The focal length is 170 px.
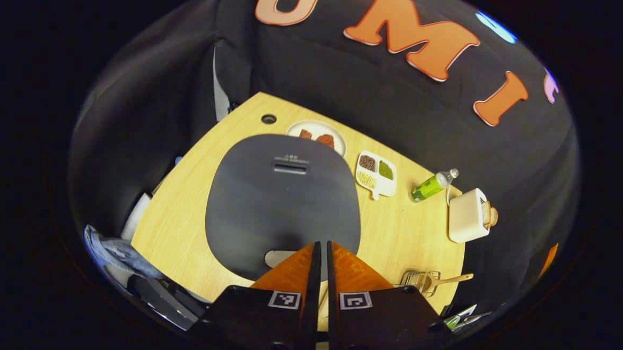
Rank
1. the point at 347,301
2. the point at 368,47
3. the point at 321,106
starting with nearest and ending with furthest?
the point at 347,301, the point at 368,47, the point at 321,106

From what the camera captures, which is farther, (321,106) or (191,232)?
(321,106)

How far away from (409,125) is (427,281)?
0.60m

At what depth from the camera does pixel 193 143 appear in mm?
876

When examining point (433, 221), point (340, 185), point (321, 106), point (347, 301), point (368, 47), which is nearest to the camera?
point (347, 301)

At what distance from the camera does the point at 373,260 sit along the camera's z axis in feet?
1.23

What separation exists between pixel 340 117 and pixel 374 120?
0.14 meters

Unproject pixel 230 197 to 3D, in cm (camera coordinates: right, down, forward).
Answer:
(-11.2, 3.5, 21.3)

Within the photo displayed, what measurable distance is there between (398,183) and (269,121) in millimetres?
529

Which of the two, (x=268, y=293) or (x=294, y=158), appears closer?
(x=268, y=293)

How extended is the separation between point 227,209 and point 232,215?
0.01 meters

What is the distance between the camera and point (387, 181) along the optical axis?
1.761 ft

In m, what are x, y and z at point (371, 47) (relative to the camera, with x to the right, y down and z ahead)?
(0.175, -0.449, 0.359)

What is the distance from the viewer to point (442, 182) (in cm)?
41.6

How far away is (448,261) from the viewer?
1.409 ft

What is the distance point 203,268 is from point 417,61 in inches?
32.88

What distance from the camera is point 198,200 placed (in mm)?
355

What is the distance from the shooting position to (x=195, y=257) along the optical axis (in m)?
0.27

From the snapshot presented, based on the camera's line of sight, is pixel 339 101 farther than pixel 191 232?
Yes

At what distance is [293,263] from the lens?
10.2 cm

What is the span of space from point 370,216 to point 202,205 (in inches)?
17.73

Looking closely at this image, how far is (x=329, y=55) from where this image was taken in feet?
1.45

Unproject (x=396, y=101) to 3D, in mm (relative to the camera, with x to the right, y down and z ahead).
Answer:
(294, -295, 495)
